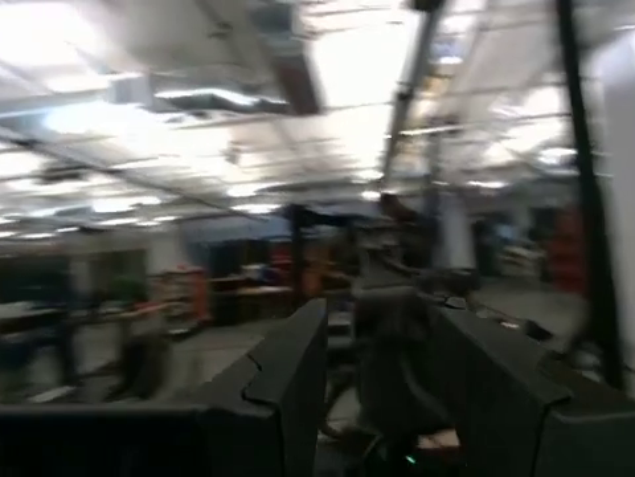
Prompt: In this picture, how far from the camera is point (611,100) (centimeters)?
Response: About 350.8 centimeters.

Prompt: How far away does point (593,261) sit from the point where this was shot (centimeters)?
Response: About 67.7 centimeters.

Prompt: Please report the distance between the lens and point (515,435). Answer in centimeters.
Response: About 6.3 centimeters.

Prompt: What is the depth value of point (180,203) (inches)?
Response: About 232.6 inches.

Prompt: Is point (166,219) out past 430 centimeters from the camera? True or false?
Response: True.

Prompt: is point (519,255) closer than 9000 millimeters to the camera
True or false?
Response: True.

